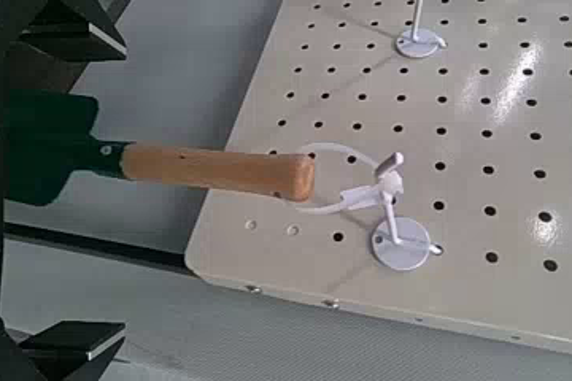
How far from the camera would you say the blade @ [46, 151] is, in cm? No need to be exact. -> 17 cm
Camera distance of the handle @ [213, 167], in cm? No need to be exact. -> 15 cm
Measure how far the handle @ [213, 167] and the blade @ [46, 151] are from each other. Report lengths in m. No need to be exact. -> 0.09 m
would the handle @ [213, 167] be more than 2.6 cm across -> no
